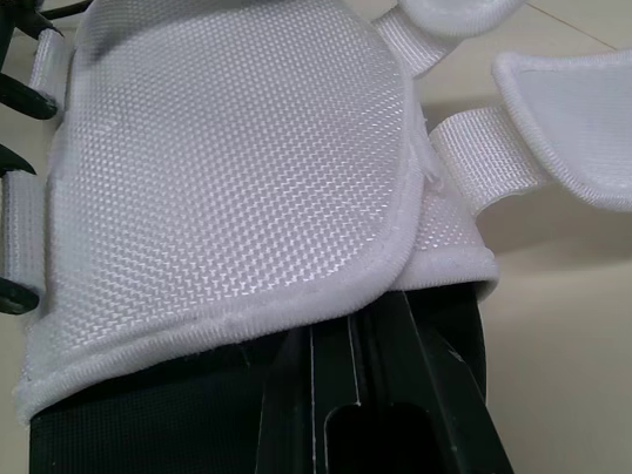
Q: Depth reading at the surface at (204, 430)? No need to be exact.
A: 81 mm
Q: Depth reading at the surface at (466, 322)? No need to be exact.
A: 93 mm
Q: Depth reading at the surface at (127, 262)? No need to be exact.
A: 84 mm
